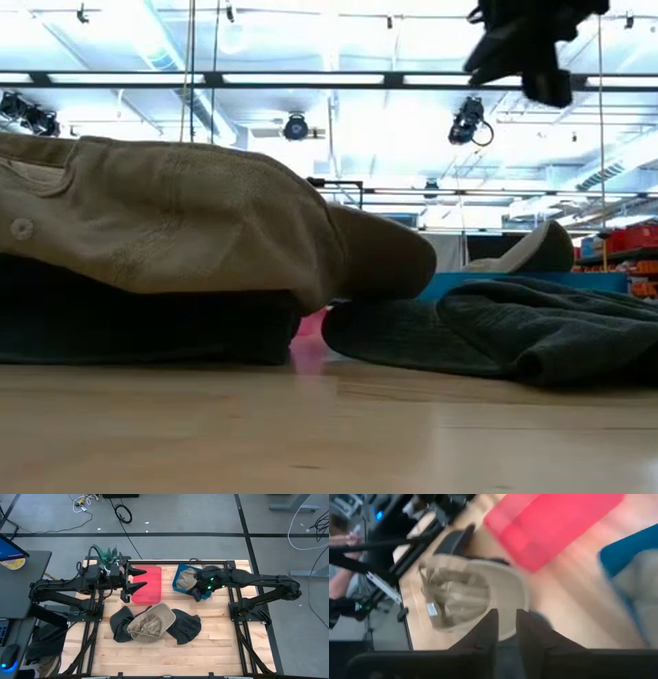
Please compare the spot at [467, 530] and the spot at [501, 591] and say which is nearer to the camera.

the spot at [501, 591]

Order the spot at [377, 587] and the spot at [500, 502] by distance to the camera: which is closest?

the spot at [500, 502]

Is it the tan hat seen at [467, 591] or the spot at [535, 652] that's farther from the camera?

the tan hat seen at [467, 591]

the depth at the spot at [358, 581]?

42.8 inches

